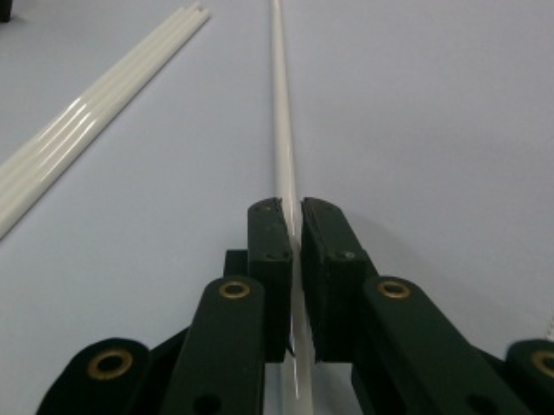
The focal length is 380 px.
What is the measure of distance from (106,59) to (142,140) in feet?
0.199

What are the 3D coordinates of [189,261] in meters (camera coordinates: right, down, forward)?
(-0.028, 0.017, 0.117)

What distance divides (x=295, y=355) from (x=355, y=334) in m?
0.015

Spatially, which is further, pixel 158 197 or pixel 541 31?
pixel 541 31

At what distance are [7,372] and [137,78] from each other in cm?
11.9

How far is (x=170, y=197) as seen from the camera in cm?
13.0

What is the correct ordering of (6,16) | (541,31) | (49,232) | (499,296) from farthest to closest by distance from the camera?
(6,16) → (541,31) → (49,232) → (499,296)

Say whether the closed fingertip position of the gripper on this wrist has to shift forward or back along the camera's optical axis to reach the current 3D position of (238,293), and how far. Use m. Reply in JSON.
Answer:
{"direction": "back", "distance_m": 0.040}

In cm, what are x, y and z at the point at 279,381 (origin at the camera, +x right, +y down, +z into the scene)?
(0.0, 3.8, 8.2)

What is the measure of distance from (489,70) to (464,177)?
0.051m

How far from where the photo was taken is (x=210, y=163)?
0.446ft

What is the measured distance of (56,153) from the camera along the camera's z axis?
142mm

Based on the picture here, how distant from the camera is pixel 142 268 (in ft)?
0.384

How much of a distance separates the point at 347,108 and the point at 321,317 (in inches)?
3.52

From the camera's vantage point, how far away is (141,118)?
15.2 cm

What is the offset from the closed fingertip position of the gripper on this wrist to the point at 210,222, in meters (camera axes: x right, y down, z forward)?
(-0.026, -0.004, 0.011)

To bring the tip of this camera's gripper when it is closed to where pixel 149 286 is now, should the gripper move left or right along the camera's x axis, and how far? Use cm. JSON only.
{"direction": "left", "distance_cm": 4.3}

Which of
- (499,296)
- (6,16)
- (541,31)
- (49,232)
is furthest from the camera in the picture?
(6,16)

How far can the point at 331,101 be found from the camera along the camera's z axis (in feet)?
0.475

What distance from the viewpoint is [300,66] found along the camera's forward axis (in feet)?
0.514

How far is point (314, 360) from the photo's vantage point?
0.083 m

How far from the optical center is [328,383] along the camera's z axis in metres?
0.081

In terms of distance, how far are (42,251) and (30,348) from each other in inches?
1.28

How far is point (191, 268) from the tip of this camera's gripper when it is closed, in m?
0.032

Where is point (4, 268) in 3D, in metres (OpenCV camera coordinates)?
(-0.093, 0.021, 0.122)

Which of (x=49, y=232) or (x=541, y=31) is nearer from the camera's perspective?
(x=49, y=232)

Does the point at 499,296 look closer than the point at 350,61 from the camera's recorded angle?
Yes
